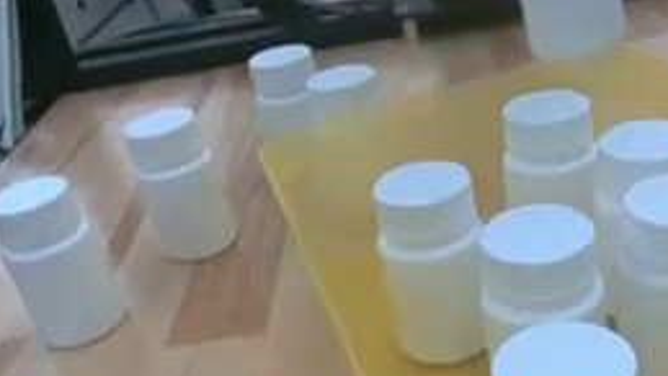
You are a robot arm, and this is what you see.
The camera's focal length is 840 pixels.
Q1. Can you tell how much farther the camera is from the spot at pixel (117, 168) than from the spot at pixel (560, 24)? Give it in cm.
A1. 24 cm

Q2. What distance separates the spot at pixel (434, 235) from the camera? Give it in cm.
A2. 30 cm

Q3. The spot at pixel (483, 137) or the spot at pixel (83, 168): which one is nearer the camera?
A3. The spot at pixel (483, 137)

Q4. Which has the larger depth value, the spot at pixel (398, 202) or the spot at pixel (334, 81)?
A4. The spot at pixel (334, 81)

